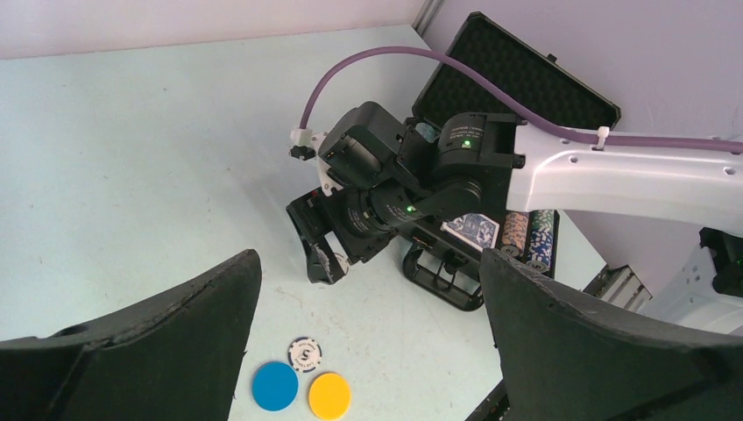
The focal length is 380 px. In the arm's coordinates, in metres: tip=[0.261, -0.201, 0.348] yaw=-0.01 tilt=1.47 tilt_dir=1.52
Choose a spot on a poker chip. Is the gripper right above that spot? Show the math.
Poker chip: at (305, 353)
Where the gripper would land: (258, 384)
Offset right in the image ≈ 0.050 m
Offset up in the image ≈ 0.037 m
Image right, in the arm's axes = (cos(yaw), sin(yaw)) = (cos(-0.01), sin(-0.01)) = (1.000, -0.010)
Image up, in the arm's axes = (-sin(yaw), cos(yaw)) = (0.010, 1.000)
Move = offset right × image right + offset up × image up = 0.050 × (1.000, -0.010) + 0.037 × (0.010, 1.000) = (0.050, 0.036) m
Target = tip + move = (0.261, -0.201) + (0.050, 0.036) = (0.311, -0.165) m
Length of the move = √(0.050² + 0.036²) = 0.062 m
Lined up (within 0.02 m)? 0.062 ≥ 0.02, so no
